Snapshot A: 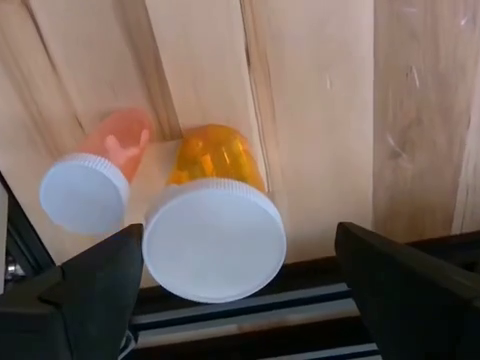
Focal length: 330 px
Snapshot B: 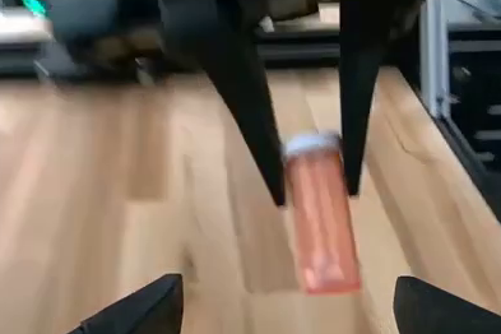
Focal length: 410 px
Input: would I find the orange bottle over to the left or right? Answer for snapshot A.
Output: left
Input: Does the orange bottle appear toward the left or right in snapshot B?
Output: right
